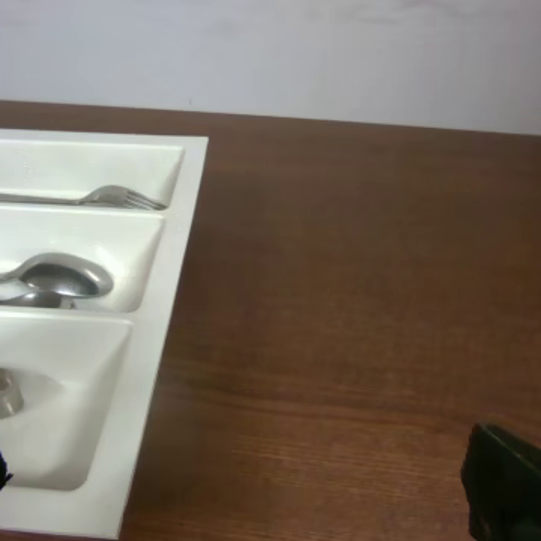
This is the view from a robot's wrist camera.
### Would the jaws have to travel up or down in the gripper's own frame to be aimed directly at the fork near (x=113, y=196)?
Down.

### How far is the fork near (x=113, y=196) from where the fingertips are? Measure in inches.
14.4 in.

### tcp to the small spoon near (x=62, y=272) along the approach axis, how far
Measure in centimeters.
25.4 cm.

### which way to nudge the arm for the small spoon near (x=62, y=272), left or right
Left.

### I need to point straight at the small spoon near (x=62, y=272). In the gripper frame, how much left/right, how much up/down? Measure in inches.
Left: 4.9 in, down: 3.2 in.

